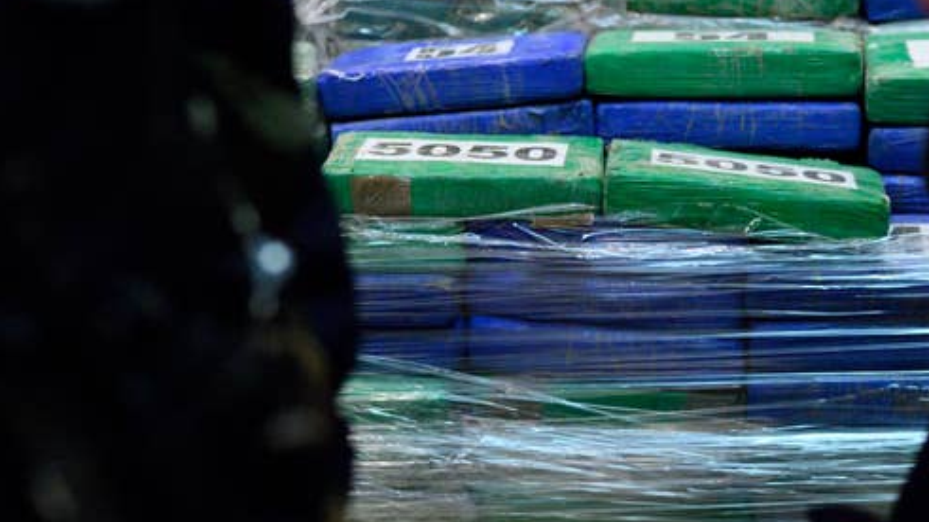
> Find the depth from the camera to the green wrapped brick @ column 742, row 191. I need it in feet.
The z-distance from the camera to the green wrapped brick @ column 742, row 191 is 4.8 ft.
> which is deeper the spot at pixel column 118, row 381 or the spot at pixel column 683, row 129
Of the spot at pixel column 118, row 381 and the spot at pixel column 683, row 129, the one farther from the camera is the spot at pixel column 683, row 129.
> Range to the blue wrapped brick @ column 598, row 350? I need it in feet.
Relative to the camera, the blue wrapped brick @ column 598, row 350 sits at a depth of 4.8 ft.
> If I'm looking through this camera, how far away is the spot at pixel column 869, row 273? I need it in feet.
The spot at pixel column 869, row 273 is at a depth of 4.7 ft.
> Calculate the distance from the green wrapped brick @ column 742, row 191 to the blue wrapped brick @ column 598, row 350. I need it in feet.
In the real scene, the green wrapped brick @ column 742, row 191 and the blue wrapped brick @ column 598, row 350 are separated by 0.5 ft, point to point.
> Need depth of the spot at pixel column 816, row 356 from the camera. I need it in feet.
The spot at pixel column 816, row 356 appears at a camera distance of 4.8 ft.
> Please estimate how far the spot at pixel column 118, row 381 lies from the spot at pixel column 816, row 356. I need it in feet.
Between the spot at pixel column 118, row 381 and the spot at pixel column 816, row 356, the distance is 2.5 ft.
